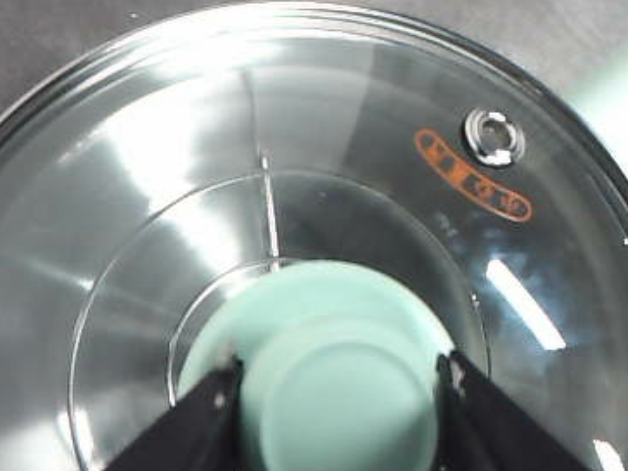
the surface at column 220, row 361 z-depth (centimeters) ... 11.9
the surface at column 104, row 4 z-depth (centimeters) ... 29.9
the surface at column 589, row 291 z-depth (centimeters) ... 16.8
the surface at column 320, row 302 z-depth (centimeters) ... 11.5
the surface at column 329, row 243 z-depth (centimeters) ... 18.4
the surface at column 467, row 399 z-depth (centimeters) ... 10.3
